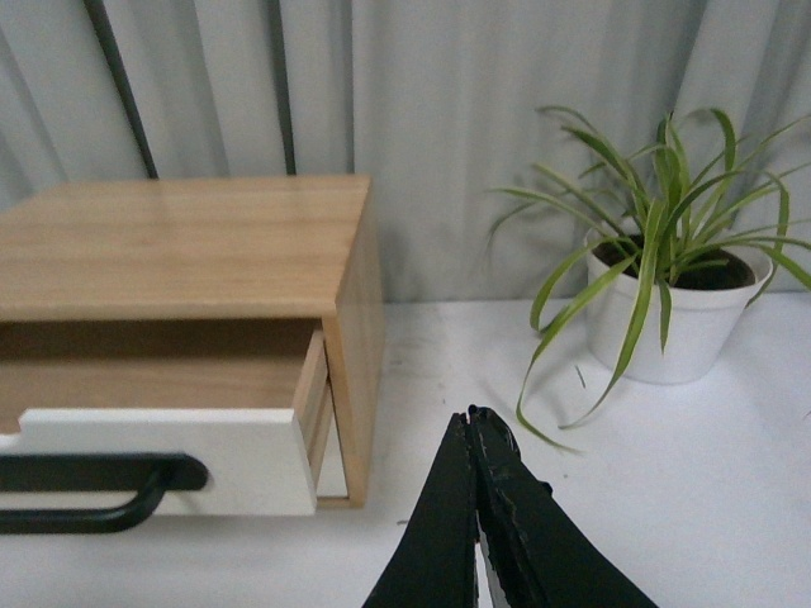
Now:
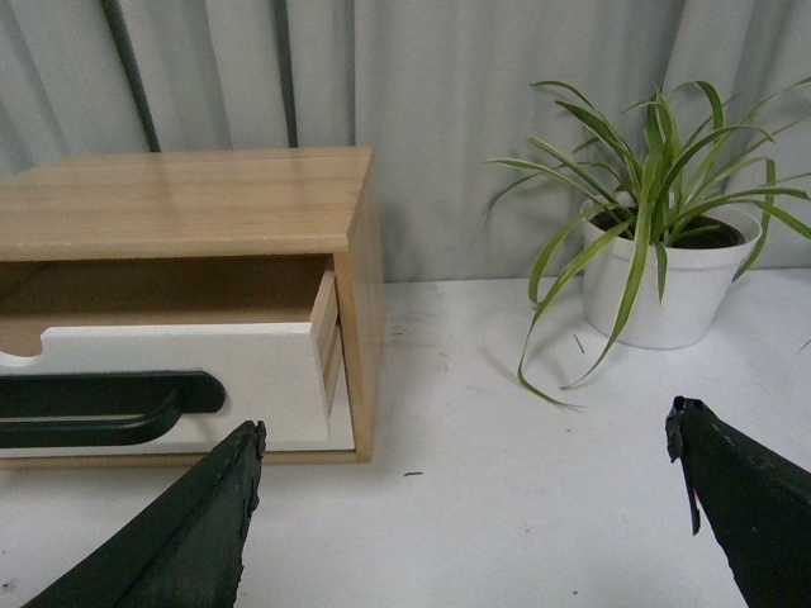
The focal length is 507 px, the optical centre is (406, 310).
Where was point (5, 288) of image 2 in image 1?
[0, 325]
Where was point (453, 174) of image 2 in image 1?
[455, 198]
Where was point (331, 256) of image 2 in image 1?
[319, 320]
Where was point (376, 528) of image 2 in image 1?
[367, 581]
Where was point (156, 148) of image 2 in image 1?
[153, 174]
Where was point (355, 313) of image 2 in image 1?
[345, 372]
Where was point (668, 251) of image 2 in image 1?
[672, 292]
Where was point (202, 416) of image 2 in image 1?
[185, 492]
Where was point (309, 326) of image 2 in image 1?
[292, 413]
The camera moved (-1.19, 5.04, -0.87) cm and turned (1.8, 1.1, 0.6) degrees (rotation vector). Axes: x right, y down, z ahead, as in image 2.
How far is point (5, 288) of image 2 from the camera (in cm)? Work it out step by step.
Match in image 1: (0, 325)
Lens distortion: small
Corrected for the turn = (0, 325) rotated by (-1.8, -1.1, -0.6) degrees = (-17, 346)
Shift in y = 346 - 288 = 58 px
Pixels from centre = 346 - 310 = 36 px
Depth = (focal length * move down - pixels from centre * move ahead) / shift = (507 * 5.04 - 36 * (-0.87)) / 58 = (2555.28 - (-31.32)) / 58 = 2586.6 / 58 = 44.6 cm
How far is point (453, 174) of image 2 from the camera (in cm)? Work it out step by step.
Match in image 1: (455, 198)
Lens distortion: small
Corrected for the turn = (455, 198) rotated by (-1.8, -1.1, -0.6) degrees = (444, 214)
Shift in y = 214 - 174 = 40 px
Pixels from centre = 214 - 310 = -96 px
Depth = (focal length * move down - pixels from centre * move ahead) / shift = (507 * 5.04 - (-96) * (-0.87)) / 40 = (2555.28 - 83.52) / 40 = 2471.76 / 40 = 61.8 cm
